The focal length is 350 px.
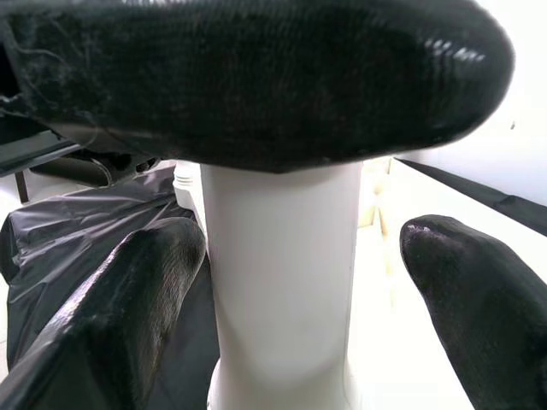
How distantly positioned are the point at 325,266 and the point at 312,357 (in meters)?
0.029

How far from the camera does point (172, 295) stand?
76mm

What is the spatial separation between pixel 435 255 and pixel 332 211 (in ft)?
0.093

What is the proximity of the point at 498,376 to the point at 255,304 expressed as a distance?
2.03 inches

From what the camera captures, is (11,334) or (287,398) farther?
(11,334)

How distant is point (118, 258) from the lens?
67mm

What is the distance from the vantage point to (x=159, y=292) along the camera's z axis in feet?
0.226

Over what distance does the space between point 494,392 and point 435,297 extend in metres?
0.023

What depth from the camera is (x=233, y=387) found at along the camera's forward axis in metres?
0.104

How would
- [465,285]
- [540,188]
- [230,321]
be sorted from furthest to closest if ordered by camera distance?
[540,188]
[230,321]
[465,285]

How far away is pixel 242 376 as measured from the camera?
0.328ft

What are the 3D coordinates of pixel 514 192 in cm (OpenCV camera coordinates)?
(34.9, -1.2, 49.9)

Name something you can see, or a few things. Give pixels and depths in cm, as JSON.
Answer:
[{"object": "leg", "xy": [282, 283], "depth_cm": 8.3}]

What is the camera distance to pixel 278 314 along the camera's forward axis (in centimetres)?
8.7

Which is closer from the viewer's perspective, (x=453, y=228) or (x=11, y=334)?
(x=453, y=228)

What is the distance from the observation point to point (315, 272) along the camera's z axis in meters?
0.084

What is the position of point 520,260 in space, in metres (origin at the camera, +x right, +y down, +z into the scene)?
(0.049, 0.012, 0.069)

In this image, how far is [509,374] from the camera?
0.060 meters
